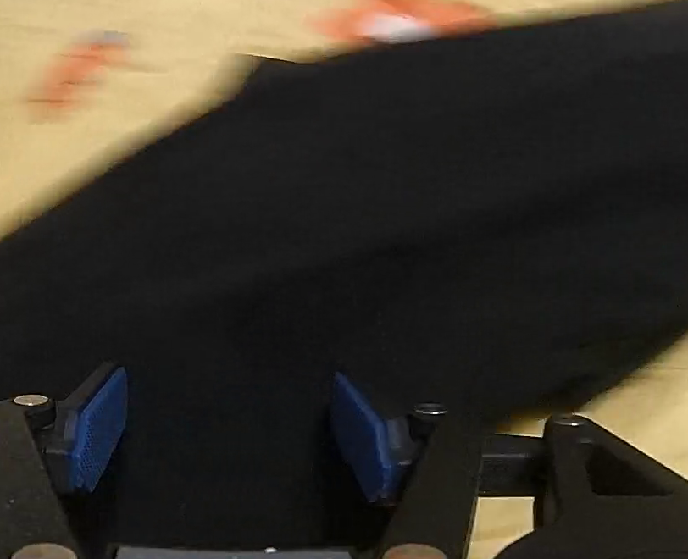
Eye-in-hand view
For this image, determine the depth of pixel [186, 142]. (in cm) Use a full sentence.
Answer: Pixel [186, 142] sits 28.0 cm from the camera.
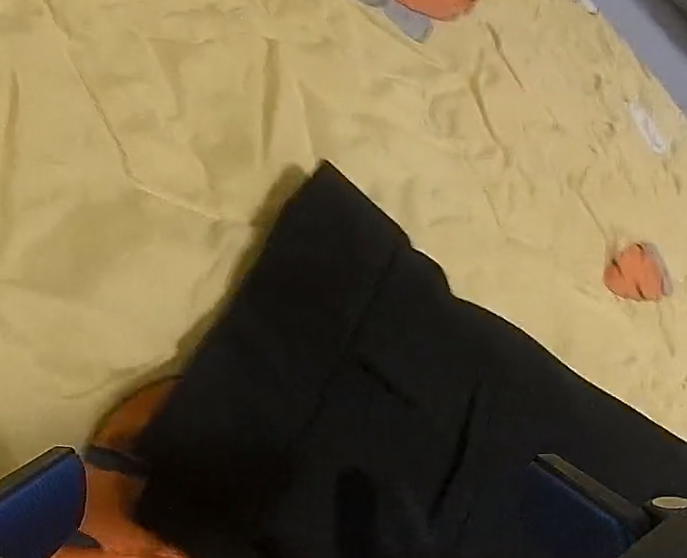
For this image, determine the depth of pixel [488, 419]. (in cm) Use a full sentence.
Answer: Pixel [488, 419] sits 29.3 cm from the camera.
